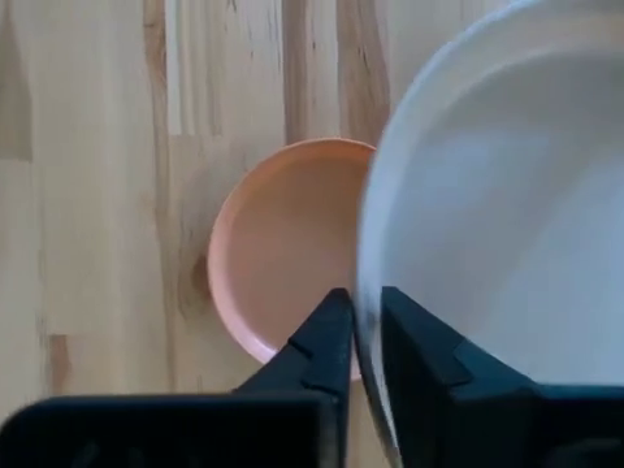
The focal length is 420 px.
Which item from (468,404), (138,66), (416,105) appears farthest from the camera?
(138,66)

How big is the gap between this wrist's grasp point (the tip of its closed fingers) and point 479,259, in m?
0.041

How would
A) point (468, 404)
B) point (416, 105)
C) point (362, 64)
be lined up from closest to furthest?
point (468, 404) < point (416, 105) < point (362, 64)

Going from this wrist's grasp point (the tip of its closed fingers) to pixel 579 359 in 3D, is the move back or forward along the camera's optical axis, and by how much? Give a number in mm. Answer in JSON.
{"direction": "forward", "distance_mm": 19}

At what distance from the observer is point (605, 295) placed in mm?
131

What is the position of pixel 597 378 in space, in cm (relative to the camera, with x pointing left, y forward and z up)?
(-9.0, 12.8, -4.6)

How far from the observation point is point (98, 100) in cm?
31.5

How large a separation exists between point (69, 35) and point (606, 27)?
0.336 meters

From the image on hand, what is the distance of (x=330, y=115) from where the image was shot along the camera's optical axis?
0.342m

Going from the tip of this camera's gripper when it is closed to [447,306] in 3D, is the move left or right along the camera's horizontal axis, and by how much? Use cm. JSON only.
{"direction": "right", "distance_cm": 2.5}

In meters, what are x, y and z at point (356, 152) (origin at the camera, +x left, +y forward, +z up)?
(-0.036, 0.334, 0.065)

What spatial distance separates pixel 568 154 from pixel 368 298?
0.086 meters

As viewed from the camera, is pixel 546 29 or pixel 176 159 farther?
pixel 176 159

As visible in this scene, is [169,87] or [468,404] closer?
[468,404]

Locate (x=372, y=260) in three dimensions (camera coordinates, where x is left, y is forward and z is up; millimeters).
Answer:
(-16, 112, -7)

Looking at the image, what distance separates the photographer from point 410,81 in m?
0.353

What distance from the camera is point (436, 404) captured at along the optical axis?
0.200 feet

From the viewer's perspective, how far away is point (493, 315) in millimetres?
124

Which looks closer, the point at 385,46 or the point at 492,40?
the point at 492,40

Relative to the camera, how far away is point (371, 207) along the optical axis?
0.113 m

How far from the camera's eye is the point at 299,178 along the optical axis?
1.106ft

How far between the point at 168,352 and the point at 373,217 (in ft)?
0.863

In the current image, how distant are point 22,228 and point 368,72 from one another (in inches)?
11.37

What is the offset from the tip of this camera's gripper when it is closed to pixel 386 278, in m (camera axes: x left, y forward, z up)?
(-0.006, 0.007, 0.006)

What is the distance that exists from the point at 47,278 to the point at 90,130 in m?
0.113

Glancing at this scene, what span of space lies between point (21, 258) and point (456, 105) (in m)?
0.317

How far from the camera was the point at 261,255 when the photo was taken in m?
0.334
